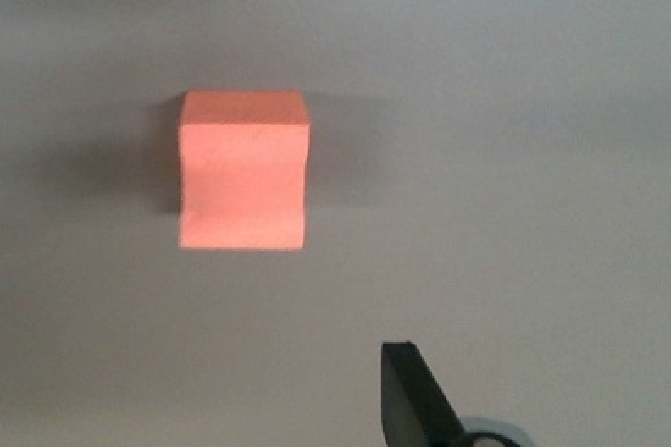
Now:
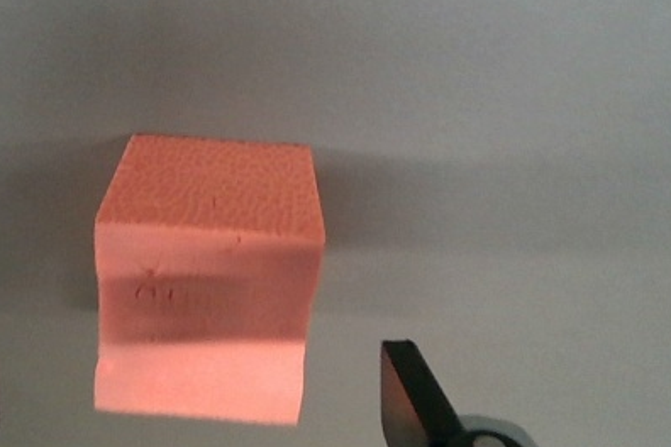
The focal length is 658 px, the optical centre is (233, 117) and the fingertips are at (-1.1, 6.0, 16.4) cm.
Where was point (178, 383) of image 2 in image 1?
[228, 230]
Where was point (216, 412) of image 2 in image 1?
[253, 243]
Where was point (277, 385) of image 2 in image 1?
[286, 225]
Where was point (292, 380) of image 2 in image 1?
[296, 222]
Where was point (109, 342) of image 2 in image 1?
[190, 198]
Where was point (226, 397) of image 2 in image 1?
[257, 232]
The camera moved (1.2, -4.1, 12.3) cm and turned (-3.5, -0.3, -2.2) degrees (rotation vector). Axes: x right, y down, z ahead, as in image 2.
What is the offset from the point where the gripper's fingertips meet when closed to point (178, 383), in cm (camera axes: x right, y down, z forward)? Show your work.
In image 1: (228, 230)
Lens distortion: small
Without the rotation = (228, 230) rotated by (3.5, 0.3, 2.2) degrees = (228, 189)
Disparity in y = 189 − 383 = -194 px
Pixels from centre = 189 − 117 = 72 px
Depth = (focal length × move down − pixels from centre × move ahead) ÷ disparity = (658 × (-4.1) − 72 × 12.3) ÷ (-194) = (-2697.8 − 885.6) ÷ (-194) = -3583.4 ÷ (-194) = 18.5 cm
Right of the camera = (x − centre x) × depth ÷ focal length = (178 − 233) × 18.5 ÷ 658 = -1.5 cm
Down from the camera = (y − centre y) × depth ÷ focal length = (383 − 117) × 18.5 ÷ 658 = 7.5 cm
From the fingertips = (right, down, depth) − fingertips = (-1.5, 7.5, 18.5) − (-1.1, 6.0, 16.4) = (-0.4, 1.5, 2.1) cm
Would closing now pinch that exact spot? no
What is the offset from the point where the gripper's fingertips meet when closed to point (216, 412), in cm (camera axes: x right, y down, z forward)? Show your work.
In image 1: (253, 243)
Lens distortion: small
Without the rotation = (253, 243) rotated by (3.5, 0.3, 2.2) degrees = (252, 203)
Disparity in y = 203 − 412 = -209 px
Pixels from centre = 203 − 117 = 86 px
Depth = (focal length × move down − pixels from centre × move ahead) ÷ disparity = (658 × (-4.1) − 86 × 12.3) ÷ (-209) = (-2697.8 − 1057.8) ÷ (-209) = -3755.6 ÷ (-209) = 18.0 cm
Right of the camera = (x − centre x) × depth ÷ focal length = (216 − 233) × 18.0 ÷ 658 = -0.5 cm
Down from the camera = (y − centre y) × depth ÷ focal length = (412 − 117) × 18.0 ÷ 658 = 8.1 cm
From the fingertips = (right, down, depth) − fingertips = (-0.5, 8.1, 18.0) − (-1.1, 6.0, 16.4) = (0.6, 2.1, 1.6) cm
Would closing now pinch that exact spot? no
